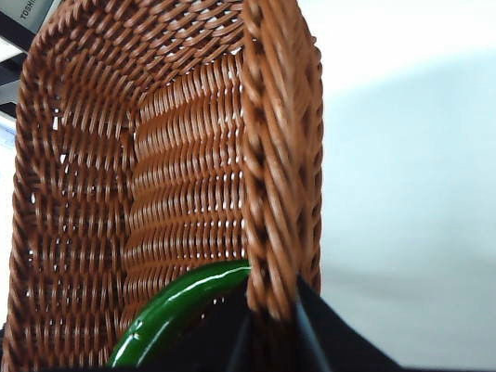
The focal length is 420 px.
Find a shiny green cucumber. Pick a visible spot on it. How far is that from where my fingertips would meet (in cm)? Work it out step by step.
Where the fingertips would meet: pixel (272, 287), depth: about 13.4 cm
Shiny green cucumber: pixel (177, 310), depth: about 16.8 cm
Forward = object depth - fingertip depth = 16.8 - 13.4 = 3.4 cm
Right of the fingertips: about -3.8 cm
Down from the fingertips: about 1.6 cm
Distance = sqrt(forward^2 + right^2 + down^2) = sqrt(3.4^2 + (-3.8)^2 + 1.6^2) = 5.3 cm
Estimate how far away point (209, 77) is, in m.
0.234
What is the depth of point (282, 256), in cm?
10.8
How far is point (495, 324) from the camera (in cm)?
25.0
